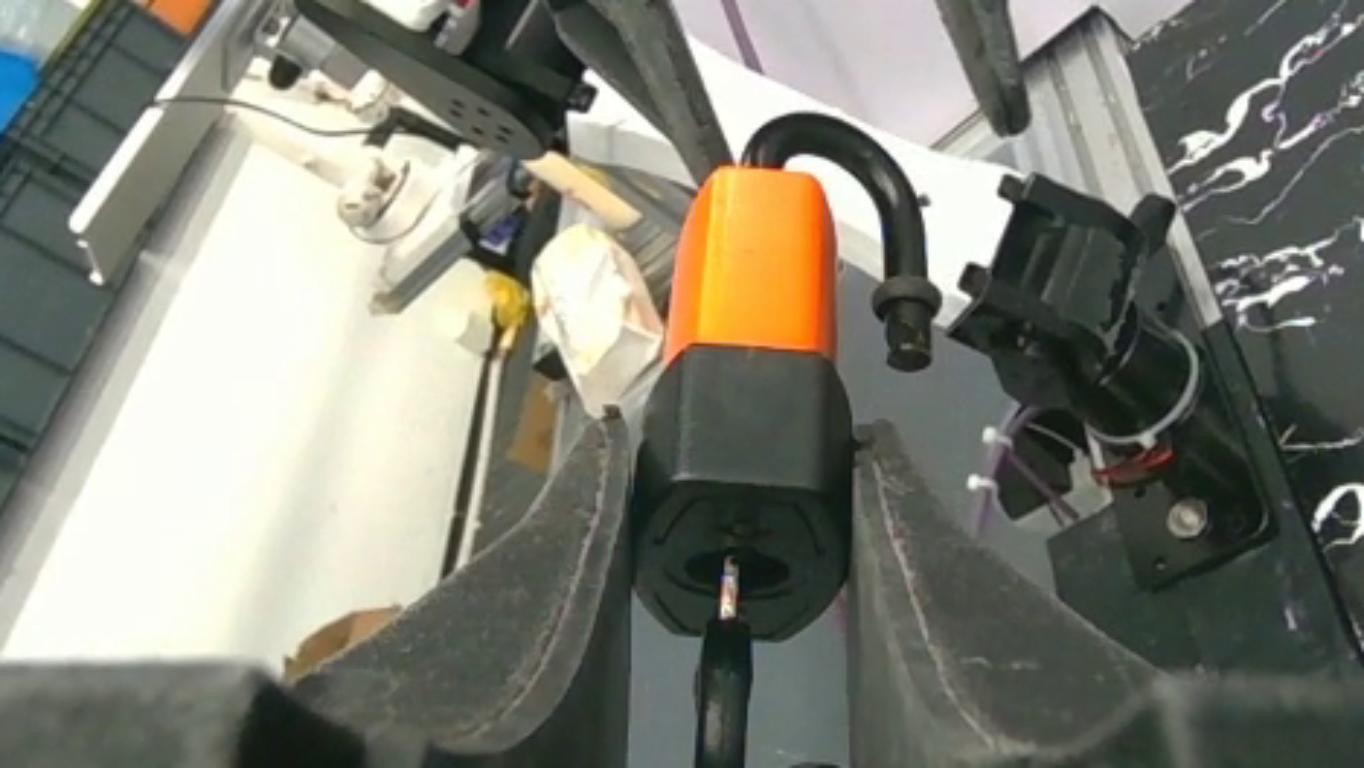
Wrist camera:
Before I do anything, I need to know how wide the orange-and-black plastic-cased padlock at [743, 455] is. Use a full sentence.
The orange-and-black plastic-cased padlock at [743, 455] is roughly 0.020 metres across.
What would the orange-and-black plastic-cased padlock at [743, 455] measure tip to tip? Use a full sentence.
Tip to tip, the orange-and-black plastic-cased padlock at [743, 455] measures about 0.047 metres.
